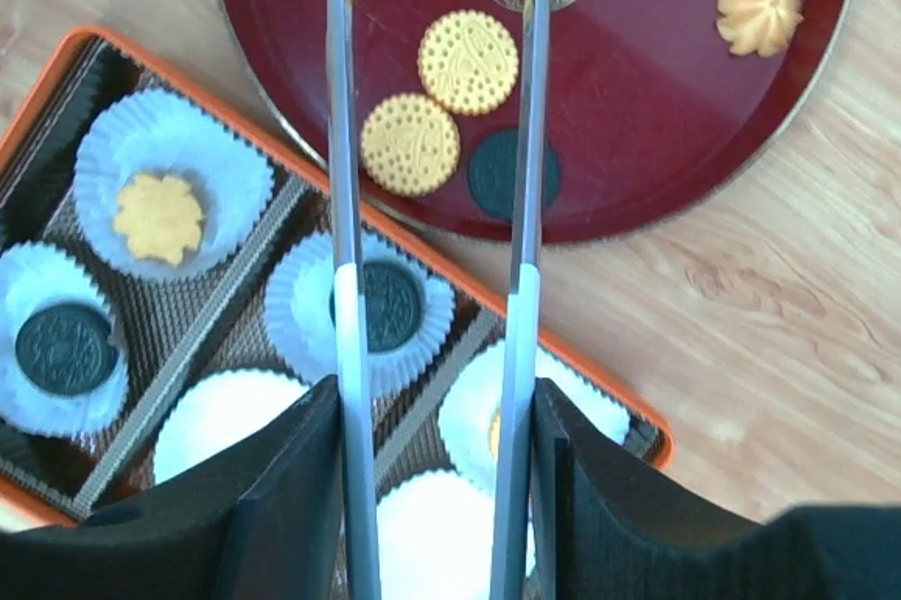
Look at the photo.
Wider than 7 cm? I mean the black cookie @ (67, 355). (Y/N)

N.

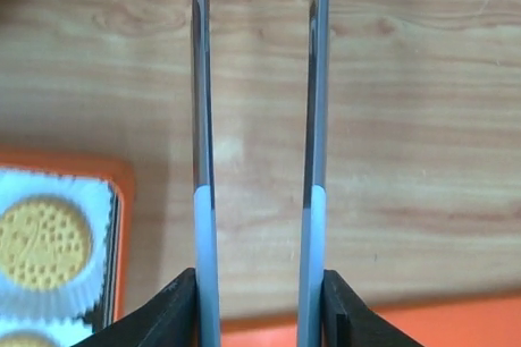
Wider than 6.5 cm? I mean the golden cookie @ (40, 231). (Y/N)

N.

